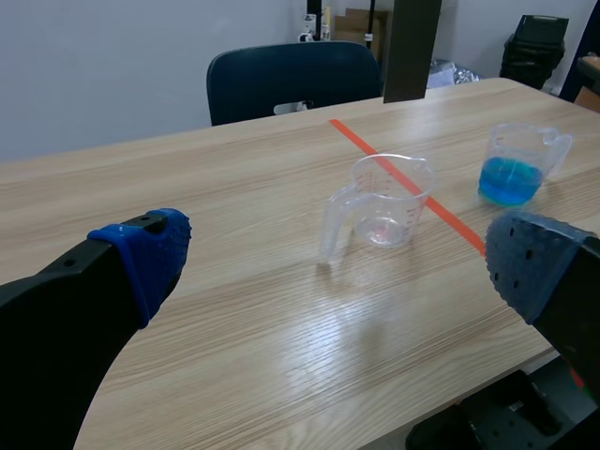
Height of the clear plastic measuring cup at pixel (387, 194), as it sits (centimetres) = 8.9
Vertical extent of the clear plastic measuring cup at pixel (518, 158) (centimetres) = 8.3
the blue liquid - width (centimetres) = 7.5
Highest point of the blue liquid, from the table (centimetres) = 6.1
